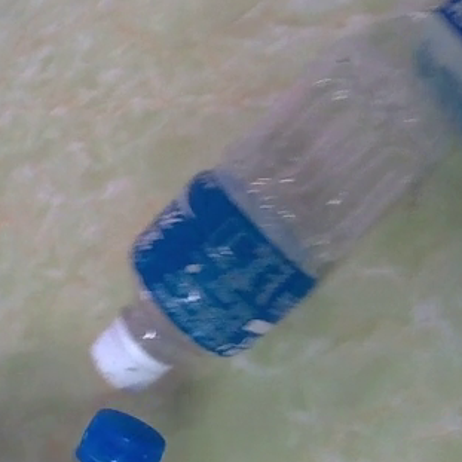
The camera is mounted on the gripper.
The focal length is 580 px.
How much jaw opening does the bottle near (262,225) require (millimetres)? My estimate is 58 mm.
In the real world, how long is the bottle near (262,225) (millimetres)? Roughly 164 mm at its longest.
